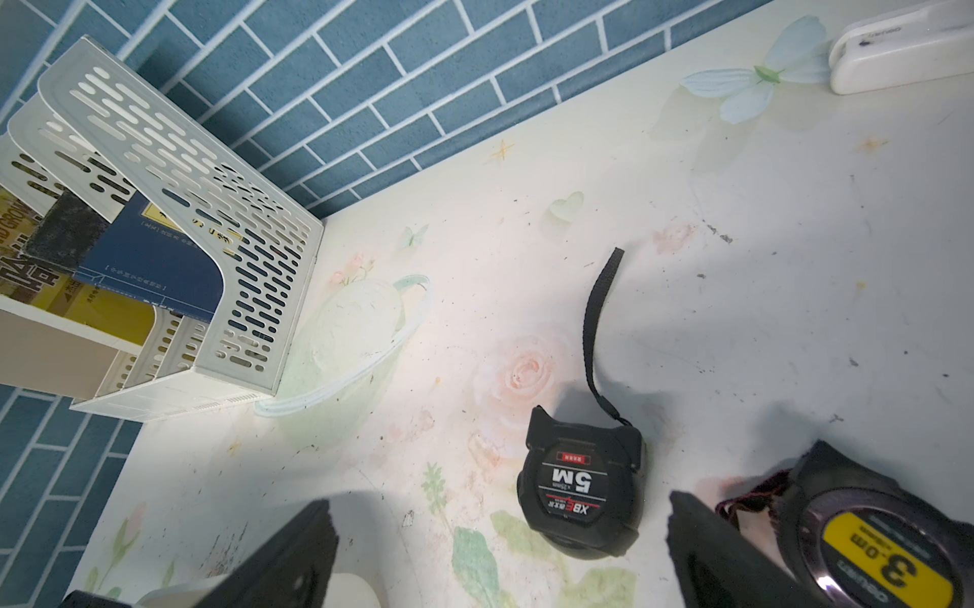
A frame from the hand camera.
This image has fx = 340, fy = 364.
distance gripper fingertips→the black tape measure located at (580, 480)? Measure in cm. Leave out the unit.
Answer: 11.2
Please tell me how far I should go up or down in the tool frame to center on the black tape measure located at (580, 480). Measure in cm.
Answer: 7.3 down
